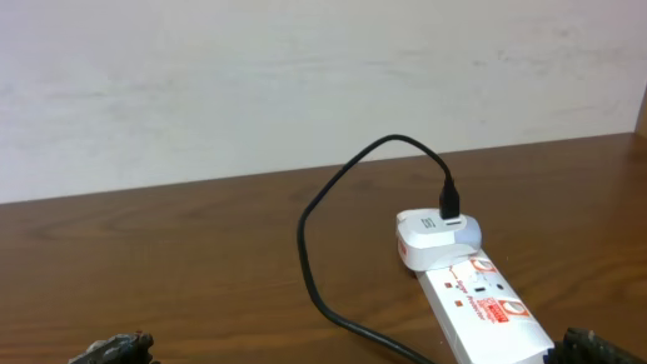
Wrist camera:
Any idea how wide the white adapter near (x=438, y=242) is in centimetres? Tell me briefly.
A gripper closing on the white adapter near (x=438, y=242) needs an opening of about 7 centimetres.

